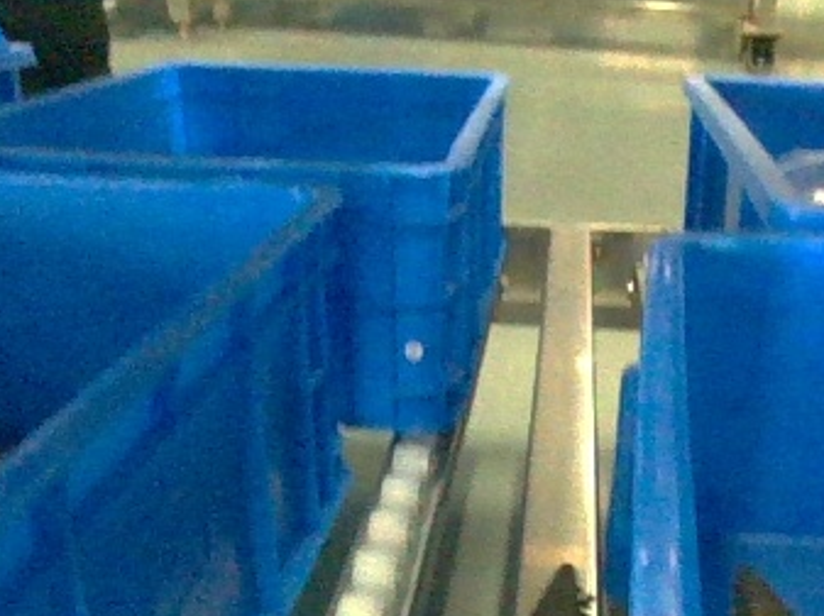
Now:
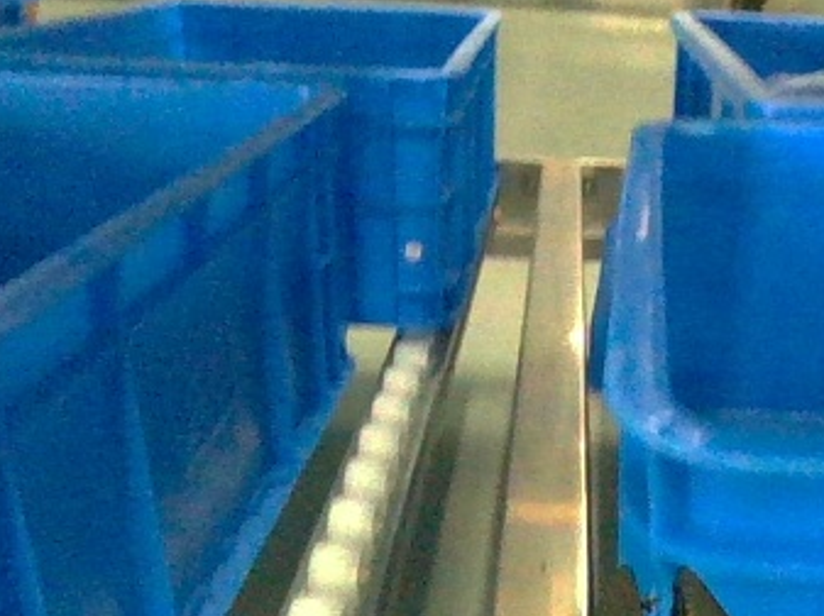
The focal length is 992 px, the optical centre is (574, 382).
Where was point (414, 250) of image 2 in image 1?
[415, 350]
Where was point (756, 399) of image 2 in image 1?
[781, 518]
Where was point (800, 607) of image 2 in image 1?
out of view
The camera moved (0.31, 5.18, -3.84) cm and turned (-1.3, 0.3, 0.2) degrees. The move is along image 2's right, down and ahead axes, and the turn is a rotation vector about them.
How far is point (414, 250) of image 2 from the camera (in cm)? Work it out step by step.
Match in image 1: (415, 350)
Lens distortion: small
With the camera's turn undone = (415, 350) rotated by (1.3, -0.3, -0.2) degrees = (409, 328)
Shift in y = 328 - 250 = 78 px
Pixels from centre = 328 - 382 = -54 px
Depth = (focal length × move down - pixels from centre × move ahead) / shift = (992 × 5.18 - (-54) × (-3.84)) / 78 = (5138.56 - 207.36) / 78 = 4931.2 / 78 = 63.2 cm
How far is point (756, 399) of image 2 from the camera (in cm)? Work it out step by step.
Match in image 1: (781, 518)
Lens distortion: small
With the camera's turn undone = (781, 518) rotated by (1.3, -0.3, -0.2) degrees = (775, 494)
Shift in y = 494 - 399 = 95 px
Pixels from centre = 494 - 382 = 112 px
Depth = (focal length × move down - pixels from centre × move ahead) / shift = (992 × 5.18 - 112 × (-3.84)) / 95 = (5138.56 - (-430.08)) / 95 = 5568.64 / 95 = 58.6 cm
